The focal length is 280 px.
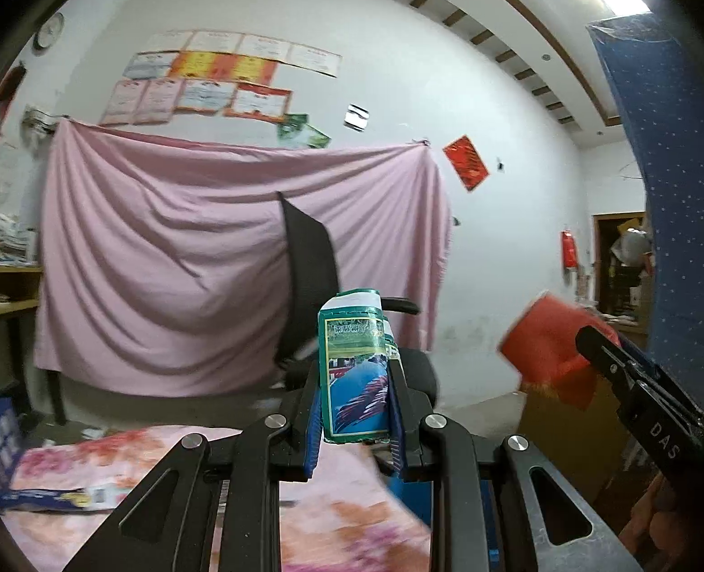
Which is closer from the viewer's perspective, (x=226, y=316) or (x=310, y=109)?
(x=226, y=316)

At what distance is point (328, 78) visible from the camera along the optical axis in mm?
1143

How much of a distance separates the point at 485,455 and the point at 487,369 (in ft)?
6.309

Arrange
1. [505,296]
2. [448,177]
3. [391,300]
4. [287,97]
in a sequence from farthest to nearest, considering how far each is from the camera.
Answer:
1. [505,296]
2. [448,177]
3. [287,97]
4. [391,300]

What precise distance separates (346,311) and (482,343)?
5.825ft

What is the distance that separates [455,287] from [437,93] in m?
1.282

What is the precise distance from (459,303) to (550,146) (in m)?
2.325

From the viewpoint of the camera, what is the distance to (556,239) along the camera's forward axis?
6.901 ft

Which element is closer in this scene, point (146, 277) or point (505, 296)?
point (146, 277)

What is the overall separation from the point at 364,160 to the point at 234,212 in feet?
2.087

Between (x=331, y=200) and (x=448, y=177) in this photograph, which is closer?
(x=331, y=200)

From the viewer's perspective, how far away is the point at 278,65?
1.031 metres

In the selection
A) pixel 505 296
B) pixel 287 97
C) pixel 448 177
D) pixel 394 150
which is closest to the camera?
pixel 287 97

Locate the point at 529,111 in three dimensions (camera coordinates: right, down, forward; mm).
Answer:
(1801, -1811, 1986)

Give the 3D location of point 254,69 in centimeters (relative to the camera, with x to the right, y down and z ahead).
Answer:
(-47.2, -106.6, 98.5)

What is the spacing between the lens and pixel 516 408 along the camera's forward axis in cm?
159.0

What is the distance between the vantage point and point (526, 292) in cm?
185.3

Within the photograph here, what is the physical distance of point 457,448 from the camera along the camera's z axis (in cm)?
6.2

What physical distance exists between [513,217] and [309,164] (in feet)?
5.046

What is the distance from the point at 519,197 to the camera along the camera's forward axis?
1811mm

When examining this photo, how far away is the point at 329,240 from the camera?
1111 millimetres

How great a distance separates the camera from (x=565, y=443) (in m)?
0.530

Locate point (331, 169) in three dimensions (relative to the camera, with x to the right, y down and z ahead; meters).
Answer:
(-0.090, -0.509, 1.135)
